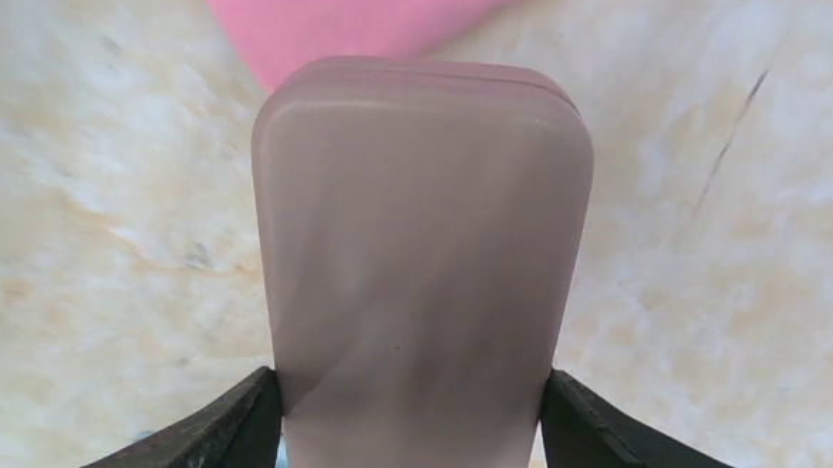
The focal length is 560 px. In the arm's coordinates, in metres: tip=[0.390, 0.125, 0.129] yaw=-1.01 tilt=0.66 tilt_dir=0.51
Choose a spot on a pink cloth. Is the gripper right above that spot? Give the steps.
Pink cloth: at (289, 12)
Where the gripper would land: (419, 380)
Offset right in the image ≈ -0.048 m
Offset up in the image ≈ 0.117 m
Image right, in the arm's axes = (cos(yaw), sin(yaw)) = (cos(-1.01), sin(-1.01)) = (0.532, -0.847)
Image up, in the arm's axes = (-sin(yaw), cos(yaw)) = (0.847, 0.532)
Move = offset right · image right + offset up · image up = -0.048 · (0.532, -0.847) + 0.117 · (0.847, 0.532) = (0.074, 0.103) m
Goal = tip + move = (0.390, 0.125) + (0.074, 0.103) = (0.464, 0.228) m
Distance to move = √(0.074² + 0.103²) = 0.127 m
Lined up (within 0.02 m)? 0.127 ≥ 0.02, so no
